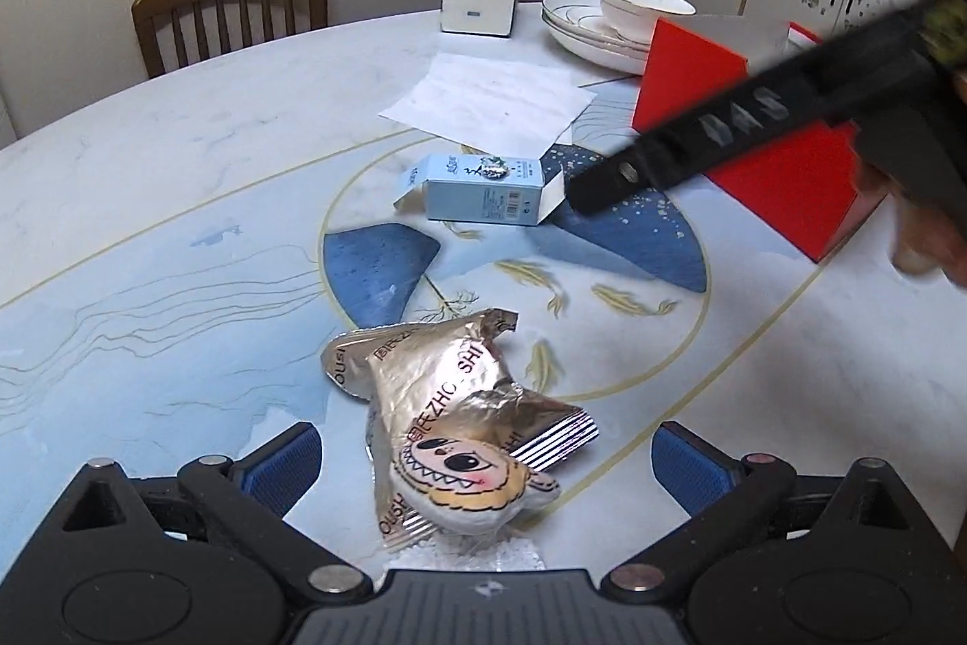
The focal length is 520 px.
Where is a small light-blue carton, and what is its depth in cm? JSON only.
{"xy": [483, 188], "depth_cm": 30.4}
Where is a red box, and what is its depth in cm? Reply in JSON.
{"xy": [797, 186], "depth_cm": 32.3}
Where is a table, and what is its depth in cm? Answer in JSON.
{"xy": [150, 176], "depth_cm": 34.3}
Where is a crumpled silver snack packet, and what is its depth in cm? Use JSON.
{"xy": [452, 417], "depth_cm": 19.5}
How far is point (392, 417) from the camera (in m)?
0.199
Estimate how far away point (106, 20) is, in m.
0.763
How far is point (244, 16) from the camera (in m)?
0.968
